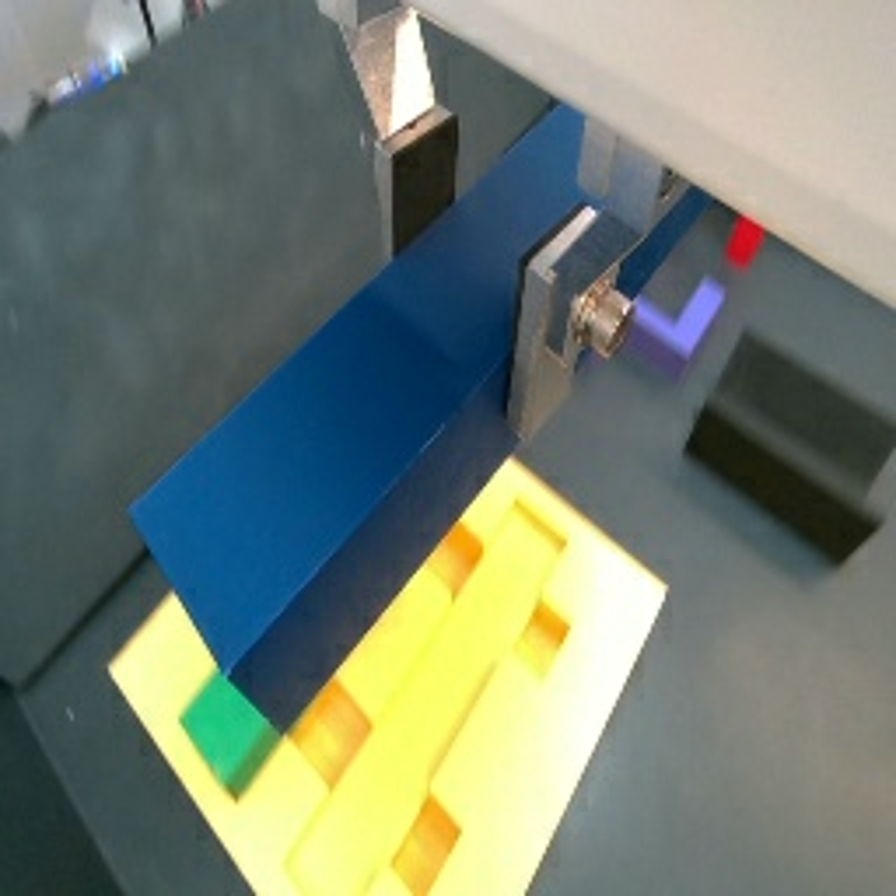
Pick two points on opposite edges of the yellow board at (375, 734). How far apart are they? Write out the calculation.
Physical size ≈ 26.0 cm
Endpoints: (197, 807), (654, 622)
Size in the image = √((654 - 197)² + (807 - 622)²) = 493 px
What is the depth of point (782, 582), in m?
0.379
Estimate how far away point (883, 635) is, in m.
0.362
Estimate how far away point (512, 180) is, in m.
0.169
